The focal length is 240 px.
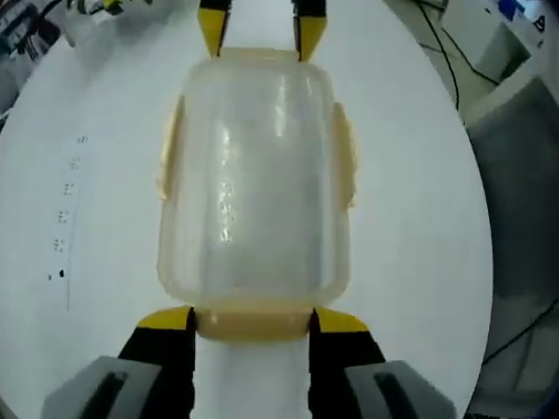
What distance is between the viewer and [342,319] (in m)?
0.095

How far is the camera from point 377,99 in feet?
0.887

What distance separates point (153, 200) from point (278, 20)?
0.377m

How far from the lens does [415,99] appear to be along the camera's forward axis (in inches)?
10.73

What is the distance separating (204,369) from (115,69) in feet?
1.684

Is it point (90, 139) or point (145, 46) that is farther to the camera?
point (145, 46)

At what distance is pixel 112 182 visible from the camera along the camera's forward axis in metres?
0.243

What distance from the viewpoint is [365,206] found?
0.767 feet

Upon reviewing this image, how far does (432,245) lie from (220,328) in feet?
0.771

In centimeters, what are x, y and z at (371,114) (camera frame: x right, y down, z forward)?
(11.9, -11.8, 26.4)

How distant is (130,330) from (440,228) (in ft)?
1.222

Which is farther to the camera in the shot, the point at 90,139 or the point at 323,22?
the point at 90,139

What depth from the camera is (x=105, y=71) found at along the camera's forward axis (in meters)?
0.310

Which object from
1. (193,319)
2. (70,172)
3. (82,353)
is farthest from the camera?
(70,172)

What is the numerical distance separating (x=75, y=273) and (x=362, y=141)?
399 millimetres

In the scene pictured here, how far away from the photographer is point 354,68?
286 mm

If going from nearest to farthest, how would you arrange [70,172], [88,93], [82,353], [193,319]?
1. [193,319]
2. [82,353]
3. [70,172]
4. [88,93]

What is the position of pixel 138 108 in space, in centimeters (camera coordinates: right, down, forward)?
(-20.5, -15.0, 27.4)

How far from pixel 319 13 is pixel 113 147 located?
0.300 meters

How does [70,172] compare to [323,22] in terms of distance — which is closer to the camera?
[323,22]

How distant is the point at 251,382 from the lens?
0.612 feet

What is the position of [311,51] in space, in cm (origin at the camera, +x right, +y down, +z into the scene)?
(2.7, -11.8, 14.6)

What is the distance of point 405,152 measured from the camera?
25.0cm
